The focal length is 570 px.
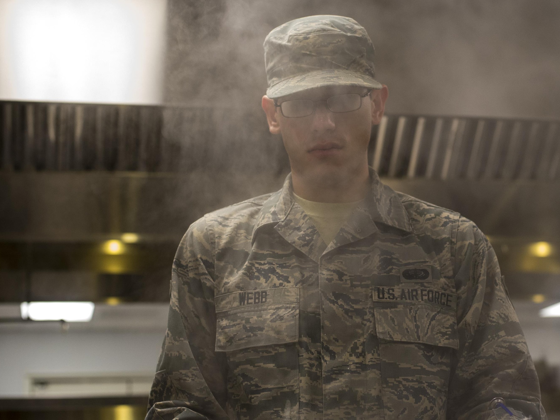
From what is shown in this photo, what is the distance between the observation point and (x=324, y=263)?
958 mm

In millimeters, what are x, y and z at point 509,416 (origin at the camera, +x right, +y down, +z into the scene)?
(335, 303, 836)

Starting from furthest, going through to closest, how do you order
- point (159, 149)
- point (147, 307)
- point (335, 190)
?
1. point (147, 307)
2. point (159, 149)
3. point (335, 190)

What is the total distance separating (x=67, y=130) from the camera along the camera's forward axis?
1.97m

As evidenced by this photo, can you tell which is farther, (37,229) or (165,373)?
(37,229)

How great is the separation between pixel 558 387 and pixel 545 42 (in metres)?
2.64

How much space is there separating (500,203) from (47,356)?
449 cm

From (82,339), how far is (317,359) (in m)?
5.23

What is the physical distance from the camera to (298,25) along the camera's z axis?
1012 mm

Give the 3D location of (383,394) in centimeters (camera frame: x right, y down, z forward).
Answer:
(16, 28, 88)

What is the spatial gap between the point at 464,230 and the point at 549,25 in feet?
2.37

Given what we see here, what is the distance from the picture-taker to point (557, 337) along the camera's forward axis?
4.85m

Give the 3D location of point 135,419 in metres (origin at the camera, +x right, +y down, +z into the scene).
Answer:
(-0.58, 0.85, 2.34)

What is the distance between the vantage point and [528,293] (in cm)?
265

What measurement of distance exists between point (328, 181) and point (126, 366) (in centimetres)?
493

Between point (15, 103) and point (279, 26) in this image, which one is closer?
point (279, 26)

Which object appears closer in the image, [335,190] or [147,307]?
[335,190]

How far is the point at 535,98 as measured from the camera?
59.7 inches

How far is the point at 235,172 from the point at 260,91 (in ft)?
1.36

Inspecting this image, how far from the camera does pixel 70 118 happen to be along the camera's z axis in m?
1.93

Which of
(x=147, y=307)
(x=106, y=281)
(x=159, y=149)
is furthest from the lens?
(x=147, y=307)

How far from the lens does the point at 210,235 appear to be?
3.34ft

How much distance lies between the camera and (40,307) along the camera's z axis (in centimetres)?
313
